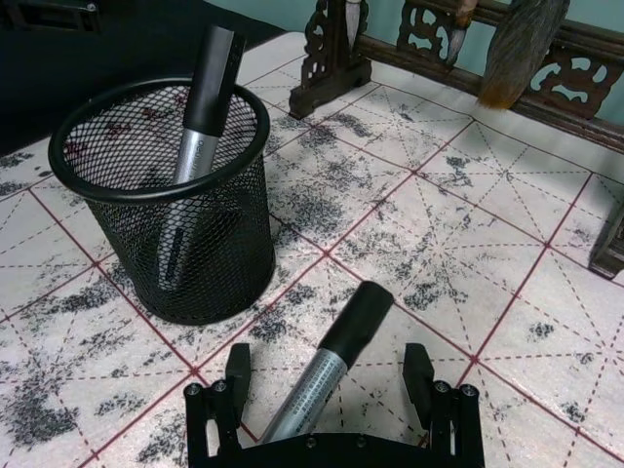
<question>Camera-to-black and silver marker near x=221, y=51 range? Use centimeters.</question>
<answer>16.1 cm</answer>
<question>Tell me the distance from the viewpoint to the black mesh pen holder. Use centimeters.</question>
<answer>16.6 cm</answer>
